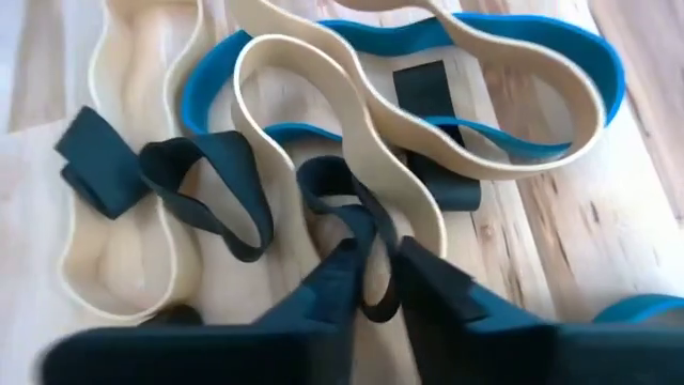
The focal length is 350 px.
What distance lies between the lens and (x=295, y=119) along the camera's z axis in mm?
138

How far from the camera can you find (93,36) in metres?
0.164

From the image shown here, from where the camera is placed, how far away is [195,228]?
0.443 feet

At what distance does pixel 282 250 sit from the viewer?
0.129m

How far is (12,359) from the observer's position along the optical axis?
0.455 feet

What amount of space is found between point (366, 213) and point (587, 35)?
0.093m

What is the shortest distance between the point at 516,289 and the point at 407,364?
4.4 centimetres

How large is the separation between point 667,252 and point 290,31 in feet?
0.470

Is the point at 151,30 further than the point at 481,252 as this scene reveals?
Yes

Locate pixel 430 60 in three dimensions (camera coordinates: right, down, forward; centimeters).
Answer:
(3.1, -5.1, 13.3)

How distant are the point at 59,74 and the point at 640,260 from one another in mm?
250

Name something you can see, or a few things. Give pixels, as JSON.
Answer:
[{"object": "black rubber band", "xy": [353, 209]}]

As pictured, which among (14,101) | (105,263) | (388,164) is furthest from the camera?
(14,101)

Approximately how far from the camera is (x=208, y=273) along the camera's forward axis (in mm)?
132

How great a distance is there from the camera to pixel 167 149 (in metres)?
0.115

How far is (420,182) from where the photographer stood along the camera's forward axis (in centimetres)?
10.8

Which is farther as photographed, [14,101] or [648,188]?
[14,101]

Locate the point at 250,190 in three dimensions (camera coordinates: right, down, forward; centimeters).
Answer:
(-3.2, -0.1, 11.2)
